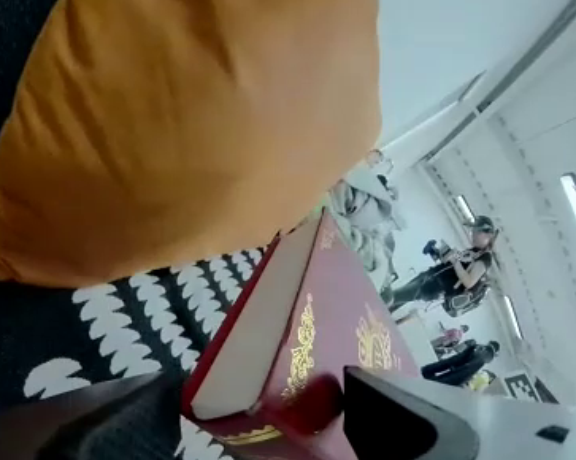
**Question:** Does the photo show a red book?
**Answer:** yes

